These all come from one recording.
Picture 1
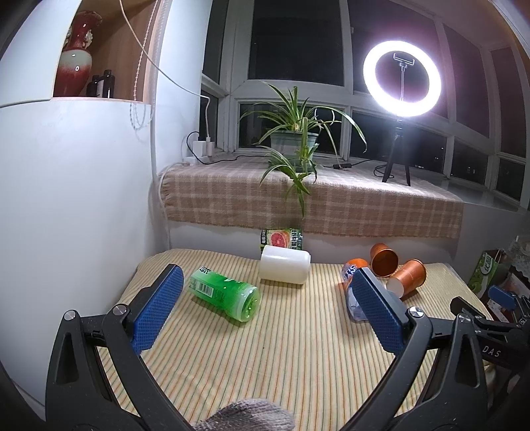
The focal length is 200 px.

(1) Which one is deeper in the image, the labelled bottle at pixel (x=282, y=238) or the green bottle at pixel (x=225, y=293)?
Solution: The labelled bottle
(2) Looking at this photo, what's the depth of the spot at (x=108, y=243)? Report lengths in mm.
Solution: 343 mm
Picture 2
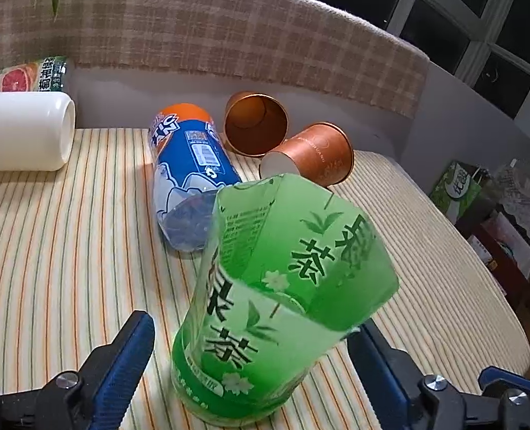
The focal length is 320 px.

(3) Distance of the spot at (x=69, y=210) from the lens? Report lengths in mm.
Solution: 212 mm
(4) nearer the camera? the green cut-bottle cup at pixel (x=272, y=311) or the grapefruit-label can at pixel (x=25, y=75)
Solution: The green cut-bottle cup
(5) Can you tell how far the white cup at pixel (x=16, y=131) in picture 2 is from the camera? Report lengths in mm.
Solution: 186 mm
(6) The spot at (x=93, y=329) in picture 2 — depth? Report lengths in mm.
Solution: 155 mm
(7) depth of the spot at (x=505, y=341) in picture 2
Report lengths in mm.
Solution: 266 mm
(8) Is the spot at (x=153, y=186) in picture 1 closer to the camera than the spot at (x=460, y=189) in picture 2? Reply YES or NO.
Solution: YES
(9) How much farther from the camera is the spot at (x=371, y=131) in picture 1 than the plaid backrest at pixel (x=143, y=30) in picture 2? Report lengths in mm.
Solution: 809 mm
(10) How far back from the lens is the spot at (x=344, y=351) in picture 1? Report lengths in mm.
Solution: 243 mm
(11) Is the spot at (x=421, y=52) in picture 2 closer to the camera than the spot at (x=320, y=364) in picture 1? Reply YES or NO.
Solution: NO
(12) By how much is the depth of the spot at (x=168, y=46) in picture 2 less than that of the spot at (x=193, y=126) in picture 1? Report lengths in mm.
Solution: 371 mm
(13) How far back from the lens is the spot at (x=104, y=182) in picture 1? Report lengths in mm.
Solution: 322 mm
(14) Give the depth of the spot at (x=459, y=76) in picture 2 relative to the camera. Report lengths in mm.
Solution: 1592 mm
